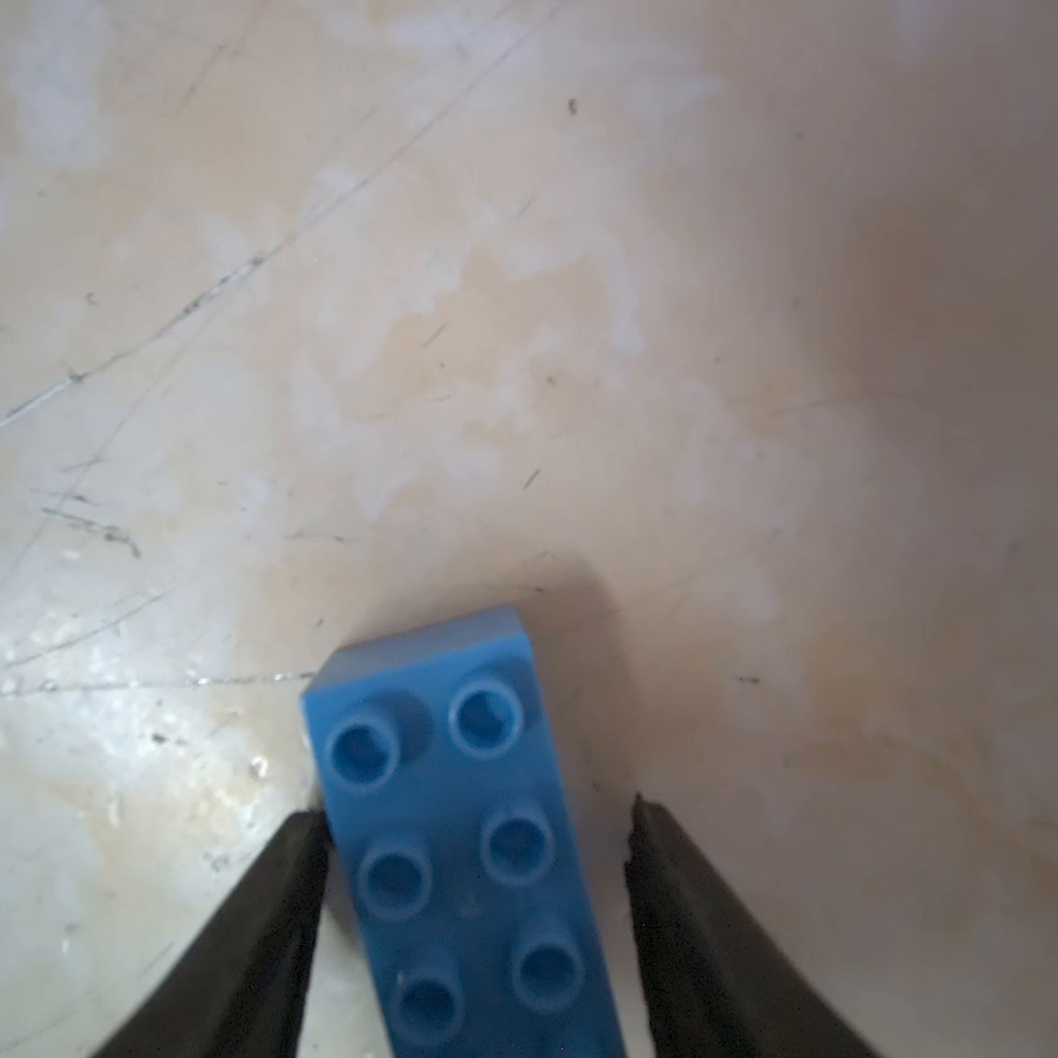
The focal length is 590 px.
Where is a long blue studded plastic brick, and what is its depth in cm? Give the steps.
Location: (427, 721)
Edge pixels: (351, 880), (571, 829)
Apparent size = √((571 - 351)² + (880 - 829)²) = 226 px
Real size ≈ 3.0 cm
Depth = focal length × real size / apparent size = 590 × 3.0 / 226 = 7.8 cm
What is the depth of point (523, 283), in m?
0.10
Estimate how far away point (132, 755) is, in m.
0.10
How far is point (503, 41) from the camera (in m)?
0.10
